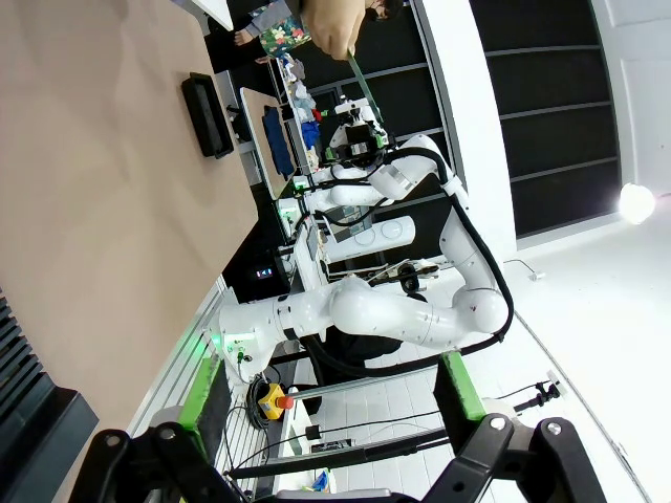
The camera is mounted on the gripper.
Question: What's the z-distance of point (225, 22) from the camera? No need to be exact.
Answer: Maybe 116 centimetres.

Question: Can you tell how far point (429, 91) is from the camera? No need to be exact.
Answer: Around 432 centimetres.

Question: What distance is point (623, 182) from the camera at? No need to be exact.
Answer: Roughly 461 centimetres from the viewpoint.

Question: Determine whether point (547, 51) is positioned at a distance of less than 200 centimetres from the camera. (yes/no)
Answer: no

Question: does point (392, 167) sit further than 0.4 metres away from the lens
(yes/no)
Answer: yes

